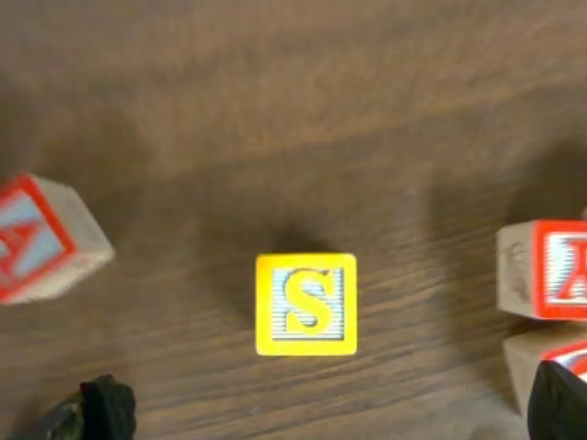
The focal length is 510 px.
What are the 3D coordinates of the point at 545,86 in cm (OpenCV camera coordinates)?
(9.8, -5.2, 19.2)

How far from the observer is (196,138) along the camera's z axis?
7.75 inches

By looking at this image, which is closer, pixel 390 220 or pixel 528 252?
pixel 528 252

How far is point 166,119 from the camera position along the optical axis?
0.649 ft

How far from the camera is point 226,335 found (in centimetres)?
19.0

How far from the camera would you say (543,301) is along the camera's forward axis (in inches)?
6.08

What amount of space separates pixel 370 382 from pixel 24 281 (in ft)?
0.402

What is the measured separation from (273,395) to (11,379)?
0.098 m

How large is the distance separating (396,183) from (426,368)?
0.228 feet

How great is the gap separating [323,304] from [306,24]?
11.1cm

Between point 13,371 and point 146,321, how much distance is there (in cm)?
5.3

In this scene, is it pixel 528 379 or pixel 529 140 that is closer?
pixel 528 379

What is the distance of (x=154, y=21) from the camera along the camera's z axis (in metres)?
0.202

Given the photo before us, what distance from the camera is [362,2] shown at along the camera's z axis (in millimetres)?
198

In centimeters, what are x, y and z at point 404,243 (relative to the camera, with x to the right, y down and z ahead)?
(4.2, 0.9, 19.0)

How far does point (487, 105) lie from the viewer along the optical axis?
0.632ft

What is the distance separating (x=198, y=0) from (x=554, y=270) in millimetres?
163

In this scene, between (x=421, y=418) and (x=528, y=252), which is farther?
(x=421, y=418)

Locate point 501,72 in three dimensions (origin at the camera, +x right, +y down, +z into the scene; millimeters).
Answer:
(81, -57, 194)

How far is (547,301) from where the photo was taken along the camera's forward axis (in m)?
0.154

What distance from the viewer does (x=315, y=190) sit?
0.193m
